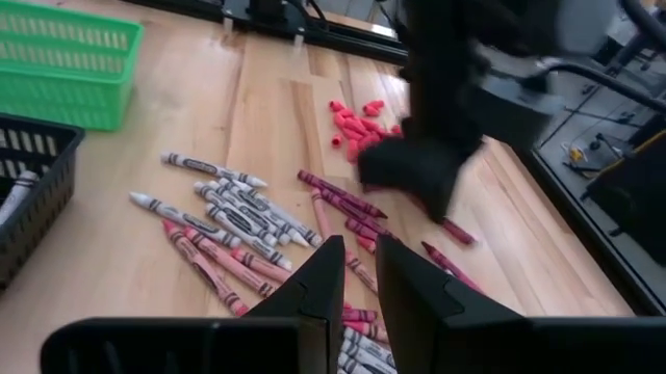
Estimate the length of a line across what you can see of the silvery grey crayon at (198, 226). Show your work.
Actual span ≈ 8.9 cm
Edges: (130, 194), (239, 245)
Apparent span = sqrt((239 - 130)^2 + (245 - 194)^2) = 120 px
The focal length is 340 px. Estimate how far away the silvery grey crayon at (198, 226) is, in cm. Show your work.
Distance = focal length * actual span / apparent span = 340 * 8.9 / 120 = 25.2 cm
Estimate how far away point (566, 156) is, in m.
2.472
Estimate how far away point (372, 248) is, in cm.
27.6
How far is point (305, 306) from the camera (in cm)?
6.1
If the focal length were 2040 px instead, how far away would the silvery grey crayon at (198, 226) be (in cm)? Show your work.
Distance = focal length * actual span / apparent span = 2040 * 8.9 / 120 = 151.3 cm
